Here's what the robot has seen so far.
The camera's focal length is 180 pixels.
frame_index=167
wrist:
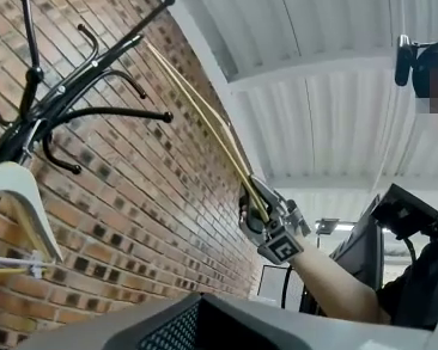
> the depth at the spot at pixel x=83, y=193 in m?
Roughly 0.46m
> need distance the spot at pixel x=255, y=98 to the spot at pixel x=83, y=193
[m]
Roughly 1.66m
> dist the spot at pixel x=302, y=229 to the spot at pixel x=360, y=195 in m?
Roughly 2.63m
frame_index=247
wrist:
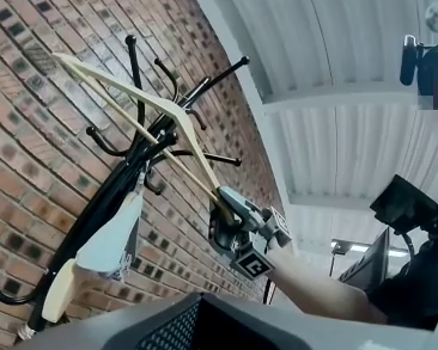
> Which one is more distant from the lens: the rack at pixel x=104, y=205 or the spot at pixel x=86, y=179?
The spot at pixel x=86, y=179
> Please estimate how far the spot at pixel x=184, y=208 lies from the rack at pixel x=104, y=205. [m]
Roughly 0.53m
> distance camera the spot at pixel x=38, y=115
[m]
Roughly 0.34m
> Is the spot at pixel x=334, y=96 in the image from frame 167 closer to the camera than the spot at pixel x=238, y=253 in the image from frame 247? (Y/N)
N
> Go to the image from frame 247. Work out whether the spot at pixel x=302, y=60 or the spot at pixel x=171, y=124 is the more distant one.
The spot at pixel x=302, y=60
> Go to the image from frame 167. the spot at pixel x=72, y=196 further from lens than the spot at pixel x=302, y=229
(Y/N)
Y
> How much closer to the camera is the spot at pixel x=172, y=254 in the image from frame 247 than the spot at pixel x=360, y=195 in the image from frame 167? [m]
1.53m
